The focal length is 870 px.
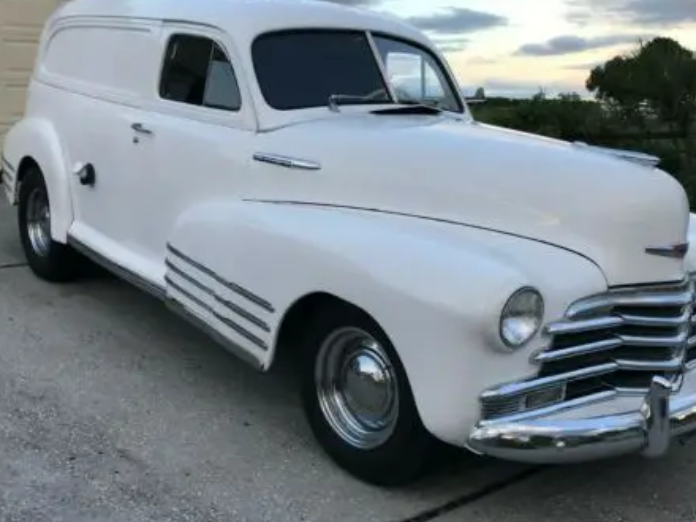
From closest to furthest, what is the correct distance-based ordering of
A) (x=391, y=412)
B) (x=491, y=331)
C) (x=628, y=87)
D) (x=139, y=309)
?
1. (x=491, y=331)
2. (x=391, y=412)
3. (x=139, y=309)
4. (x=628, y=87)

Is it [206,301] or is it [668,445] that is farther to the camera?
[206,301]

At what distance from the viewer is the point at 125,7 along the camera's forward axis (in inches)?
211

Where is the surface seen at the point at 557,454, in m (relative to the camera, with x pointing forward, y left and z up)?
(2.95, -0.71, -0.65)

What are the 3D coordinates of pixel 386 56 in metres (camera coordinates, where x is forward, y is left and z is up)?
(4.73, -0.21, 1.11)

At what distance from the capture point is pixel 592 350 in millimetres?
3064

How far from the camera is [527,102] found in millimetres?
12855

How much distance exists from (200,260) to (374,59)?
149 centimetres

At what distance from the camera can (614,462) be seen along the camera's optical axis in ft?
12.3

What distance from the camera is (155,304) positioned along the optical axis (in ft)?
18.7

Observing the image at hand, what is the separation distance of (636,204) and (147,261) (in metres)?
2.67

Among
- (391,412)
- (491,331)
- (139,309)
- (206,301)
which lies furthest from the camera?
(139,309)

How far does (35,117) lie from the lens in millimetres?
6174

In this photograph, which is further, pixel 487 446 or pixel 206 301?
pixel 206 301

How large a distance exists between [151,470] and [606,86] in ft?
37.7

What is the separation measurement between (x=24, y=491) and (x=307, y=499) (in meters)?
1.08

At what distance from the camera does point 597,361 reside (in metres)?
3.13

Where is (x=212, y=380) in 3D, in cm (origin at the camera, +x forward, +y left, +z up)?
(450, 70, -62)

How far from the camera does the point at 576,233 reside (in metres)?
3.24

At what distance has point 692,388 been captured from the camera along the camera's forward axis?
333 centimetres

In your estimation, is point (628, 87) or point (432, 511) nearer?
point (432, 511)

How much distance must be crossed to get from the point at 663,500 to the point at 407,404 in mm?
1157

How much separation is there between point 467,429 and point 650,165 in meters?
1.35
